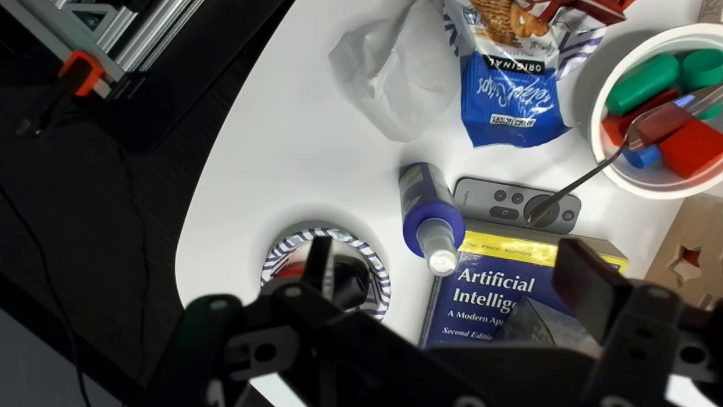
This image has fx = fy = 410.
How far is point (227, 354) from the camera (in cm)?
9.6
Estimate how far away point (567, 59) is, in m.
0.373
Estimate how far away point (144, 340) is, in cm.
155.8
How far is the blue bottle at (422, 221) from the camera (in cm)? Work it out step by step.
Physical size ≈ 4.7 cm
Opposite edges: (402, 232), (455, 206)
Apparent size = √((455 - 402)² + (232 - 206)²) = 59 px
Depth = focal length × physical size / apparent size = 410 × 4.7 / 59 = 32.7 cm
